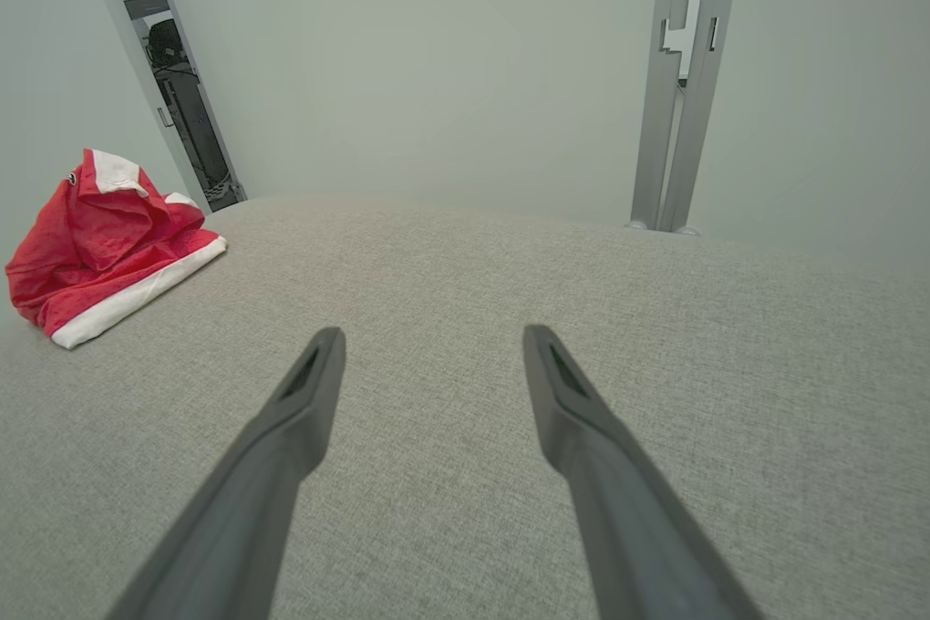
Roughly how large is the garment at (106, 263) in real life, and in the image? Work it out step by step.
Actual size: about 15.5 cm
Edge pixels: (51, 337), (159, 194)
Apparent size = sqrt((159 - 51)^2 + (337 - 194)^2) = 179 px
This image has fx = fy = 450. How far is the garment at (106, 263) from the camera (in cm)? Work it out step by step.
Depth = focal length * actual size / apparent size = 450 * 15.5 / 179 = 39.0 cm
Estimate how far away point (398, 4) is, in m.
0.697
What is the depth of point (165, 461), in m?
0.252
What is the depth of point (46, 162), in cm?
71.4
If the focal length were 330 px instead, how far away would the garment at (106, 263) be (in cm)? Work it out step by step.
Depth = focal length * actual size / apparent size = 330 * 15.5 / 179 = 28.6 cm
